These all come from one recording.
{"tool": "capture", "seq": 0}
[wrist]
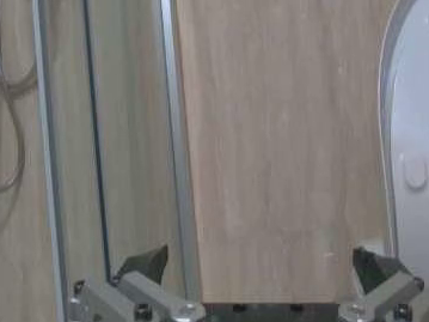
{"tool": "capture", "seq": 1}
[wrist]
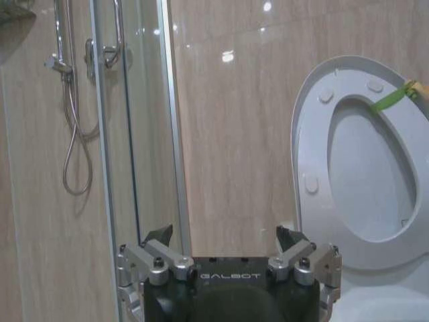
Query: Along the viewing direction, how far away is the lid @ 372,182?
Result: 0.601 metres
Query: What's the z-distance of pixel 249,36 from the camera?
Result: 0.943 metres
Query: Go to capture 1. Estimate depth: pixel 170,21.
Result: 0.973 metres
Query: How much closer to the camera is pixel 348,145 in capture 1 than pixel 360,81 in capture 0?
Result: 0.256 metres
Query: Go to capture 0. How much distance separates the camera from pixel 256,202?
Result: 0.938 metres
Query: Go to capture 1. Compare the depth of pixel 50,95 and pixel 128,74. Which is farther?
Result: pixel 50,95
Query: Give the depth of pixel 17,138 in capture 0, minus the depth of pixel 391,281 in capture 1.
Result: 0.576 metres
